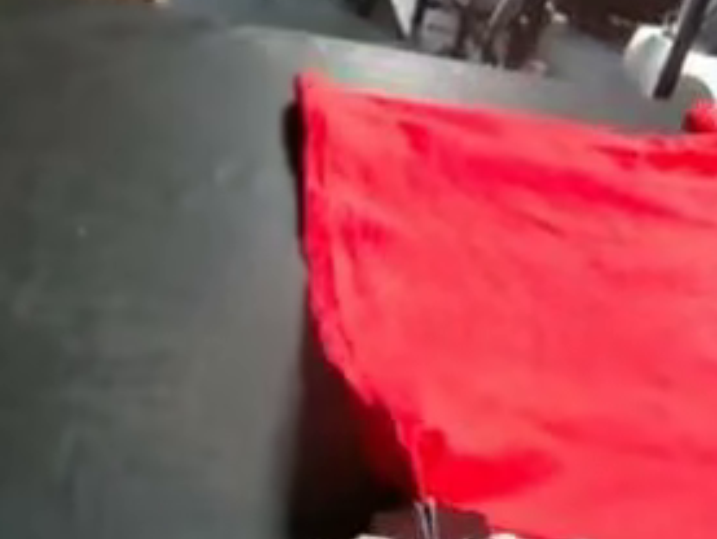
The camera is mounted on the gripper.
* **lens-to-pixel (x=562, y=340) distance:** 37.2 centimeters
* **spatial distance pixel (x=562, y=340) to pixel (x=710, y=97):** 263.2 centimeters
* **3D dist pixel (x=480, y=86) to pixel (x=332, y=384):** 35.8 centimeters
* **pixel (x=480, y=86) camera depth:** 62.1 centimeters
